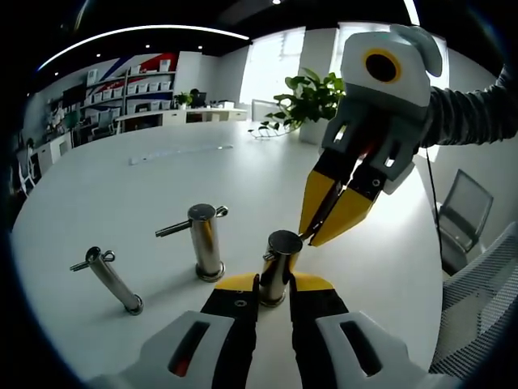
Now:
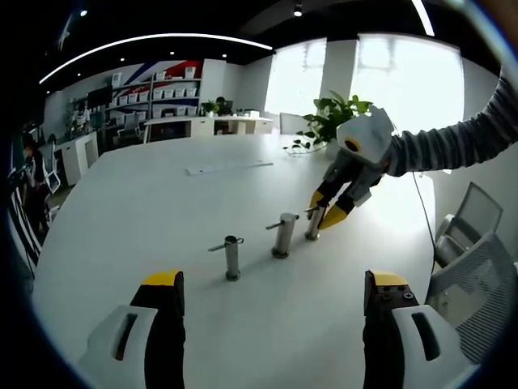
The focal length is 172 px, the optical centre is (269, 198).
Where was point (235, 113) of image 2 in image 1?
[208, 105]
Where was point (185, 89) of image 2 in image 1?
[160, 83]
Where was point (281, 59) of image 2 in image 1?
[257, 49]
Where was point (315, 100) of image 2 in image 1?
[286, 79]
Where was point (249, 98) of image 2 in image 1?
[224, 90]
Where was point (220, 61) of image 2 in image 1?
[196, 53]
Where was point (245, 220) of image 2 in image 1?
[172, 218]
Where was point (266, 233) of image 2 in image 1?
hidden
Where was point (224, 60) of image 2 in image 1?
[200, 52]
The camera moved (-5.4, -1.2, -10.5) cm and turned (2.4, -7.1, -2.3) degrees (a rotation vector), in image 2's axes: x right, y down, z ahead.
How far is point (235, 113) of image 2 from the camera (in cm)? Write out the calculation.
In image 1: (208, 105)
Lens distortion: too large to triangulate
Depth by eye ~ 368.2 cm
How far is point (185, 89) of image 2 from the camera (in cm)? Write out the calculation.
In image 1: (160, 83)
Lens distortion: too large to triangulate
Depth by eye ~ 381.4 cm
